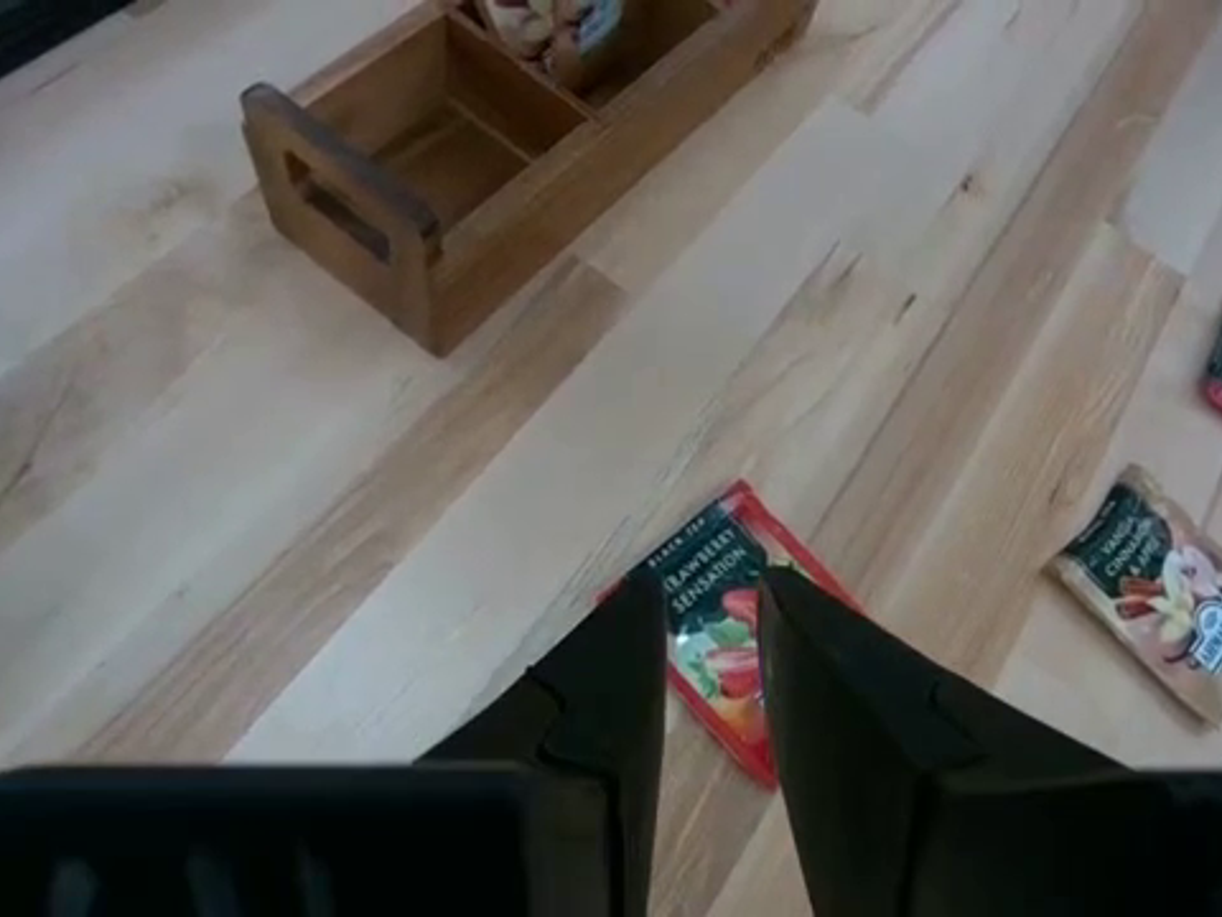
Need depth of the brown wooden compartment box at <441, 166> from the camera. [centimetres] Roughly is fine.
about 30 cm

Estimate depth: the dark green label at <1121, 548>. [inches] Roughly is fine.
about 12 in

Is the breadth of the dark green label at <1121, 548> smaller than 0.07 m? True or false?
true

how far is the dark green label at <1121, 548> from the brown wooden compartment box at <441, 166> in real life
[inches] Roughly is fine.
about 11 in

